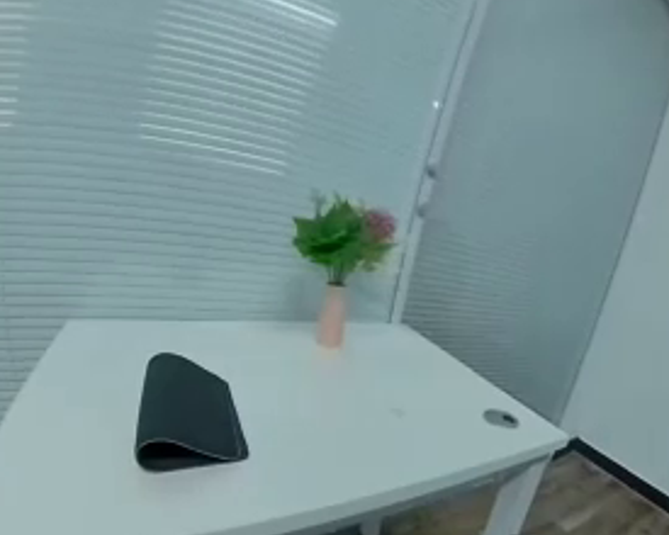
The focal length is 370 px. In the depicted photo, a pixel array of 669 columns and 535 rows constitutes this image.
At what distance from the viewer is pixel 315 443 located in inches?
18.71

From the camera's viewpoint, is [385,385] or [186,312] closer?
[385,385]

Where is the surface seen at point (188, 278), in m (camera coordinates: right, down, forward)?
(-0.329, 0.017, 0.898)

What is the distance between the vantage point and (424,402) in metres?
0.611

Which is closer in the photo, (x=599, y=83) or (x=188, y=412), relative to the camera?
(x=188, y=412)

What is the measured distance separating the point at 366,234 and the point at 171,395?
47.8 cm

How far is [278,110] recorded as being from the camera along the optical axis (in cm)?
88.8

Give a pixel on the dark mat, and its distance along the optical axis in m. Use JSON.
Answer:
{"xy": [188, 412], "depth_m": 0.478}

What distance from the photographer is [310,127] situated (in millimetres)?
915

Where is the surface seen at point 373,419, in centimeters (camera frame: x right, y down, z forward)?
(4.8, 22.9, 54.2)

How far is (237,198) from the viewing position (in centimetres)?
90.1

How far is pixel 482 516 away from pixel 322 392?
114.7 centimetres

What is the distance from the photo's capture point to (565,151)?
46.37 inches

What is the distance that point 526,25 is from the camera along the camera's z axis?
1015mm

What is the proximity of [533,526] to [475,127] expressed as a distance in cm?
154.9

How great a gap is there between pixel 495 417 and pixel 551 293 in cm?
96.7

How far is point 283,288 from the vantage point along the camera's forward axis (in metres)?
0.971

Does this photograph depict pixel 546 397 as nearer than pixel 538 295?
No
